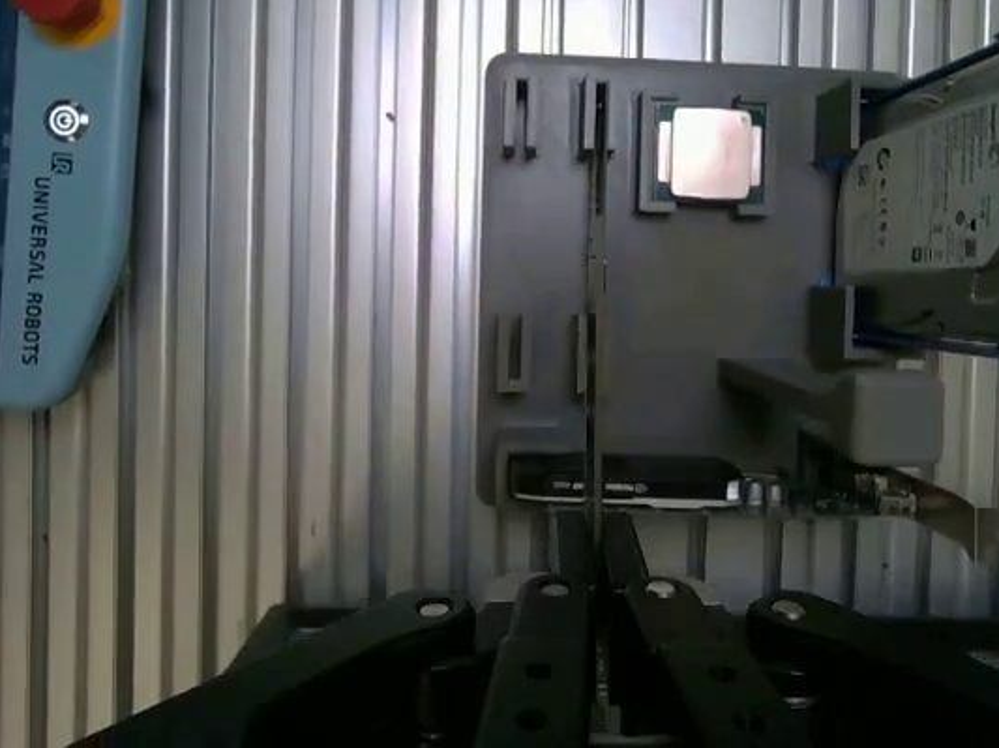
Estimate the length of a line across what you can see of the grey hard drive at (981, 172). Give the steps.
Actual size ≈ 9.8 cm
Opposite edges: (981, 64), (981, 344)
Apparent size = 344 − 64 = 280 px
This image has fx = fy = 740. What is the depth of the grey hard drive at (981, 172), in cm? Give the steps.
Depth = focal length × actual size ÷ apparent size = 740 × 9.8 ÷ 280 = 25.9 cm
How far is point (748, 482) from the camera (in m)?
0.300
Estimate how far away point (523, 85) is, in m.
0.344
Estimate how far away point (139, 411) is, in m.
0.351
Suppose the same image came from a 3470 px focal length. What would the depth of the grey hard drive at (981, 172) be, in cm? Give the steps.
Depth = focal length × actual size ÷ apparent size = 3470 × 9.8 ÷ 280 = 121.5 cm
